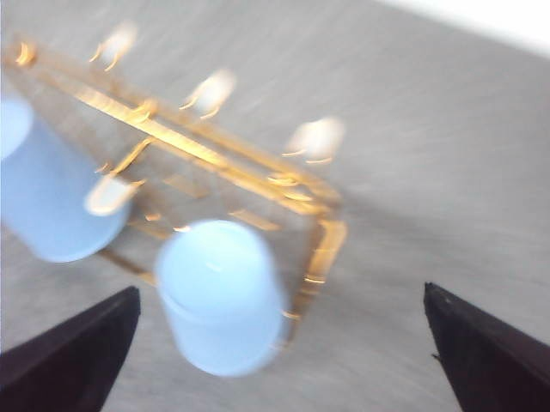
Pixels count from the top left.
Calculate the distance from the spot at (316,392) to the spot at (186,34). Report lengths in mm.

approximately 419 mm

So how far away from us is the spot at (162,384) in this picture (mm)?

approximately 307 mm

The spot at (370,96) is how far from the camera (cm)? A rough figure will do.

approximately 43 cm

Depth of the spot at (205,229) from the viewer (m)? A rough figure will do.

approximately 0.20 m

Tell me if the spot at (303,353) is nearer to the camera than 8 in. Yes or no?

no

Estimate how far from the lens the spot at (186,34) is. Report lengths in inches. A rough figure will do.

approximately 19 in

